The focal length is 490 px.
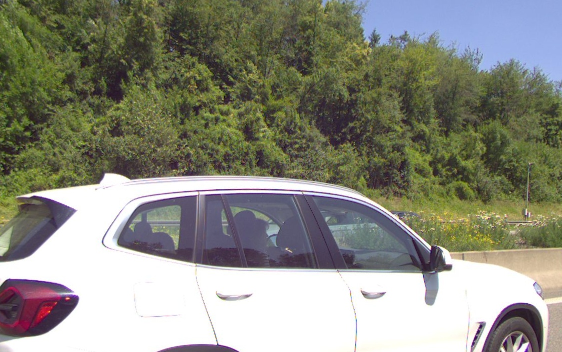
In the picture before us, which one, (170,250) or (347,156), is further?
(347,156)

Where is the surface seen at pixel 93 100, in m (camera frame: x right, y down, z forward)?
(-12.94, -5.00, 33.25)

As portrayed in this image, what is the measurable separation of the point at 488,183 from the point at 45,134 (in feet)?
147

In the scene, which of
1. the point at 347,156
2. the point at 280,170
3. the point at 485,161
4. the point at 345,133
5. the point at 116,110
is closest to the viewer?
the point at 116,110

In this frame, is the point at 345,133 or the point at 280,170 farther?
the point at 345,133

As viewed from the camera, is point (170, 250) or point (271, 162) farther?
point (271, 162)

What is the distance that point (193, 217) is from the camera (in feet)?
12.0

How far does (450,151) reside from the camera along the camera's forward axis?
56866 millimetres

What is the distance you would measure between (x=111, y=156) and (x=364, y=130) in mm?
27862

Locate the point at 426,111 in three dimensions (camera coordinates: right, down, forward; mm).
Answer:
(17278, -7312, 62439)

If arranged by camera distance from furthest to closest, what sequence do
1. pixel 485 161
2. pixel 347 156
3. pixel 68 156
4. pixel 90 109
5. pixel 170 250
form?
pixel 485 161
pixel 347 156
pixel 90 109
pixel 68 156
pixel 170 250

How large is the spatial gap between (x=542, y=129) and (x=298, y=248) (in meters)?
84.6

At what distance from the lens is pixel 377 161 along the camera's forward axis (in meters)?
47.6

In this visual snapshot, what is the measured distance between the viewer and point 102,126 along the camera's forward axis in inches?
1183

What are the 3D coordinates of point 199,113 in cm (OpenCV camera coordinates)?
(-702, -510, 4186)

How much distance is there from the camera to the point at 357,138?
51.1m

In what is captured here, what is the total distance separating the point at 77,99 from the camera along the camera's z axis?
37.7 m

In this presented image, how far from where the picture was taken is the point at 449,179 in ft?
184

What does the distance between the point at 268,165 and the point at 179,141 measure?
26.9 ft

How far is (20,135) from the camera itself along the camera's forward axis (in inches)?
1236

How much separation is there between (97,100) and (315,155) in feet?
60.1

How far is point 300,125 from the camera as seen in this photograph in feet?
146

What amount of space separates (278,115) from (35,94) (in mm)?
21267
